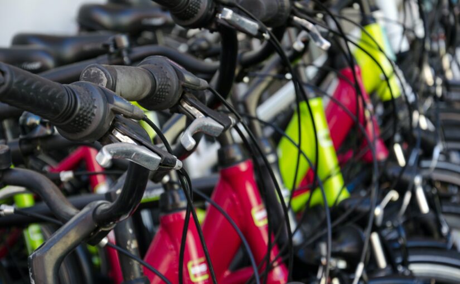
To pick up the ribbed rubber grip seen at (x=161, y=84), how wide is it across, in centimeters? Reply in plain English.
A gripper closing on the ribbed rubber grip seen at (x=161, y=84) needs an opening of about 5.2 cm.
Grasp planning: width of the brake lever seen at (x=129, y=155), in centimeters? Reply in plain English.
The real-world width of the brake lever seen at (x=129, y=155) is close to 1.7 cm.
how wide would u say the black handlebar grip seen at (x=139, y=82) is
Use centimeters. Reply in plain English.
From the image, the width of the black handlebar grip seen at (x=139, y=82) is estimated at 5.4 cm.
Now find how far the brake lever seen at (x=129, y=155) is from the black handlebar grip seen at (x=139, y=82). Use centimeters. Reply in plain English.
The actual distance between the black handlebar grip seen at (x=139, y=82) and the brake lever seen at (x=129, y=155) is close to 10.9 cm.
